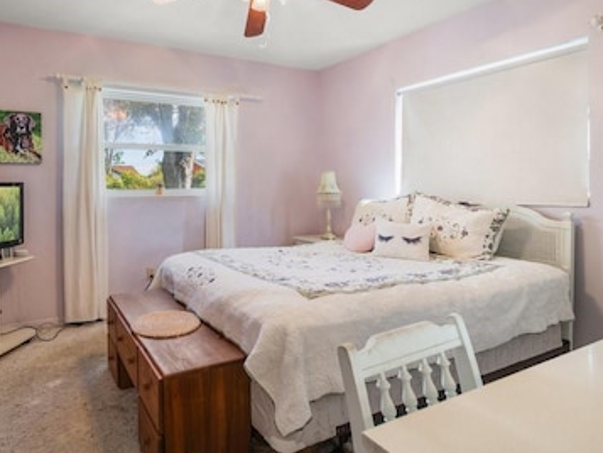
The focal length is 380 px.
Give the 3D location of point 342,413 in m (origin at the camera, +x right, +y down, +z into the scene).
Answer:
(0.12, 0.75, 1.75)

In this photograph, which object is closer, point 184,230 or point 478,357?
point 478,357

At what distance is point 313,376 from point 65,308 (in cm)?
246

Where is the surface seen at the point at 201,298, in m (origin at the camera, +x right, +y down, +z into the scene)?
(-0.56, 0.38, 2.03)

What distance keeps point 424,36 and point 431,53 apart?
0.17 meters

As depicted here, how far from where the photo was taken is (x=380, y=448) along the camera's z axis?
0.76m

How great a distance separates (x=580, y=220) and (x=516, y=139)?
0.67 metres

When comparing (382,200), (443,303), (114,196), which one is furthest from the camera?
(382,200)

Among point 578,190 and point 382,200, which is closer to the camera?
point 578,190

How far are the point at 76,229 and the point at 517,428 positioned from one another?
3138mm

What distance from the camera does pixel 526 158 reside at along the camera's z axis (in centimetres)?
319

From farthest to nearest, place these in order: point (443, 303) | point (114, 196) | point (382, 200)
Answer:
point (382, 200)
point (114, 196)
point (443, 303)

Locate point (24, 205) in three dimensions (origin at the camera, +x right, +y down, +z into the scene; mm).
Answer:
(-2310, -166, 2726)

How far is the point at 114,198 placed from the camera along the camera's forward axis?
3265mm

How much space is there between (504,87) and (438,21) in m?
0.77

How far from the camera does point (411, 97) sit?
3.78 metres

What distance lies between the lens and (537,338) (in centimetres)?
270

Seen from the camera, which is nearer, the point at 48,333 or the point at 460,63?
the point at 48,333

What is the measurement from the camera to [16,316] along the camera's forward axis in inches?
109

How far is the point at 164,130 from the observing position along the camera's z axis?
3.52 meters

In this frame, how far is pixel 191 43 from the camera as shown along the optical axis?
3318 millimetres

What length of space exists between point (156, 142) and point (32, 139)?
1.11 metres

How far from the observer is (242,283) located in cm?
201
